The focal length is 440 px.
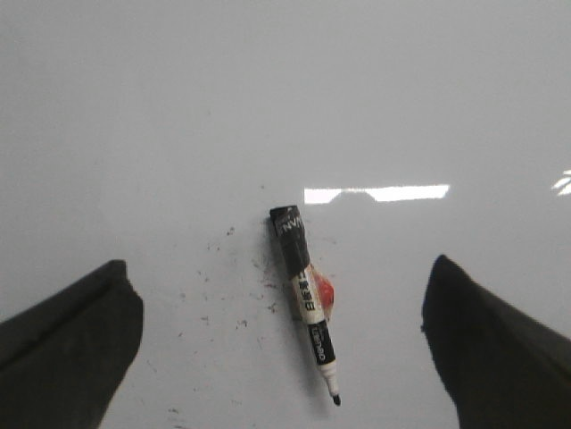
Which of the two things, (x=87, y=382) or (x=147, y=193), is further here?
(x=147, y=193)

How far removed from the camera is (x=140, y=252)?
0.333 m

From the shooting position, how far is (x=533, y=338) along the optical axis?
74 mm

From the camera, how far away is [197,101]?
33.8 centimetres

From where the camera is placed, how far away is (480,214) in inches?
13.34

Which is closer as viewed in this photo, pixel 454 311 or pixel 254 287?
pixel 454 311

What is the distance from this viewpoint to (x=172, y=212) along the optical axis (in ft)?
1.100

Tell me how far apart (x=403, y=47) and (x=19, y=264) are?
1.099 ft

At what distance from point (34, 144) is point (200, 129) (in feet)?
0.413

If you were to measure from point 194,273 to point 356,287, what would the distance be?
0.408 feet

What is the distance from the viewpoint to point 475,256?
0.338 metres

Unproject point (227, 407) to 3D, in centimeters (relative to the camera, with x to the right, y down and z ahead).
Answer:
(-4.4, 15.8, 32.8)

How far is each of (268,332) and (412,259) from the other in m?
0.123

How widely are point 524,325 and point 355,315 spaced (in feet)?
0.872

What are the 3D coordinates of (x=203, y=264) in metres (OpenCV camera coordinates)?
(-0.063, 0.053, 0.334)

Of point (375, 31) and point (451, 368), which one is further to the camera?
point (375, 31)

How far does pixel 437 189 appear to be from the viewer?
33.9cm

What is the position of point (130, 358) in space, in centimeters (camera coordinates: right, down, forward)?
(-3.6, 3.8, 10.2)

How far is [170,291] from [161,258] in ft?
0.085

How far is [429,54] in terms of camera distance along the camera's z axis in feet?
1.115

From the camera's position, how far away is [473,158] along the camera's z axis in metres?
0.340
